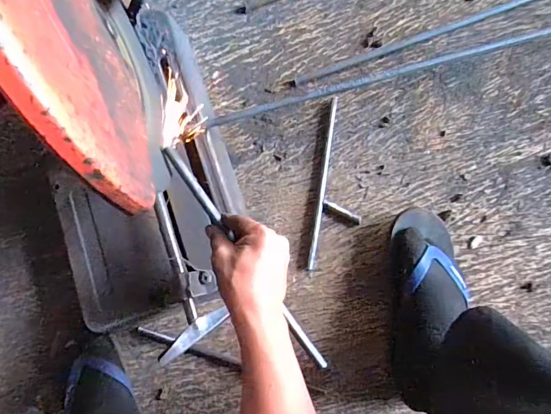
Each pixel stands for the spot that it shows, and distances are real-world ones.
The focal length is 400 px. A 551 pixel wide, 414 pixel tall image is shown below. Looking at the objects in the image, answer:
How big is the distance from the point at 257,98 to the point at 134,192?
413 mm

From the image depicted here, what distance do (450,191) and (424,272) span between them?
15.0 centimetres

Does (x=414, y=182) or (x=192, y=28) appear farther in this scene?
(x=192, y=28)

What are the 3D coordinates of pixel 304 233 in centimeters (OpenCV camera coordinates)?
(4.6, 4.2, 61.9)

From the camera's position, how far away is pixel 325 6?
673 mm

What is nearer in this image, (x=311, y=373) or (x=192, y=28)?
(x=311, y=373)

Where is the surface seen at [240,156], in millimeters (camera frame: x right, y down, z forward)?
(-55, -82, 653)

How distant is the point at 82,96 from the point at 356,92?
0.475m

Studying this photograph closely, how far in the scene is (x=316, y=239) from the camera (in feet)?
1.981

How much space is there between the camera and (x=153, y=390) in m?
0.612

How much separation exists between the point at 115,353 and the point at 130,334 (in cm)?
3.5

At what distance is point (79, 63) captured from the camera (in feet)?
0.891

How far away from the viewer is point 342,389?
580 mm

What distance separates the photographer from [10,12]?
222 mm

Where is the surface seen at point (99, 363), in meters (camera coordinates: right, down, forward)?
(-0.254, 0.226, 0.583)

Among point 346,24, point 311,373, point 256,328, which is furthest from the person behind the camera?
point 346,24

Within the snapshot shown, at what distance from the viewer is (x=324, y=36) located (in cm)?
66.4

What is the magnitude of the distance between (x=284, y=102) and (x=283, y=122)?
3.17 inches

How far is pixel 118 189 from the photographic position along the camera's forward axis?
0.285 m

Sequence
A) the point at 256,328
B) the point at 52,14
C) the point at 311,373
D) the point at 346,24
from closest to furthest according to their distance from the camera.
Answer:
the point at 52,14
the point at 256,328
the point at 311,373
the point at 346,24

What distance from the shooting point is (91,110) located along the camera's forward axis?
0.267 m

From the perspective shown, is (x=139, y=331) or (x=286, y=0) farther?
(x=286, y=0)

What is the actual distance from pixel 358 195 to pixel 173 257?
293mm
